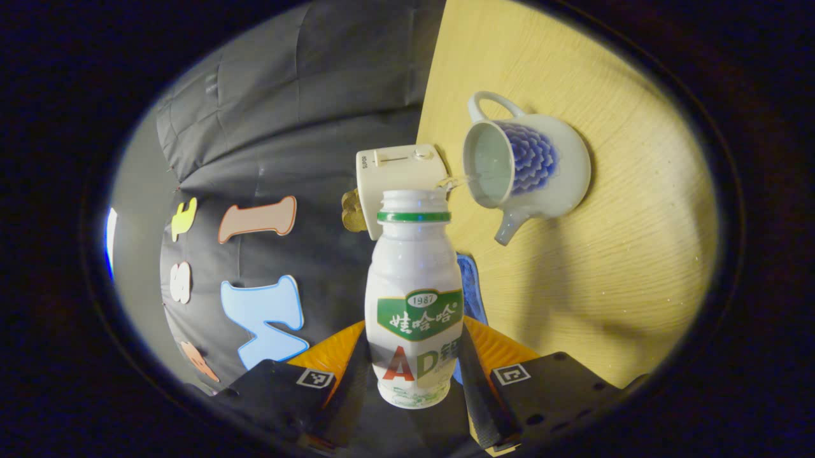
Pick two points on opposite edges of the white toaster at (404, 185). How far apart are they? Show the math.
True span ≈ 16.4 cm
Edges: (359, 198), (447, 174)
Span in the image = sqrt((447 - 359)^2 + (198 - 174)^2) = 91 px
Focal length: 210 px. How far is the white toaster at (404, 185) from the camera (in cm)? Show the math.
Distance from the camera = focal length * true span / span in the image = 210 * 16.4 / 91 = 37.8 cm
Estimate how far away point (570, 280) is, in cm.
13.2
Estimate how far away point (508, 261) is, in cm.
23.6
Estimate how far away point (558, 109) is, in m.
0.103
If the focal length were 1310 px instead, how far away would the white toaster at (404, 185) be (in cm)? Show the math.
Distance from the camera = focal length * true span / span in the image = 1310 * 16.4 / 91 = 236.1 cm
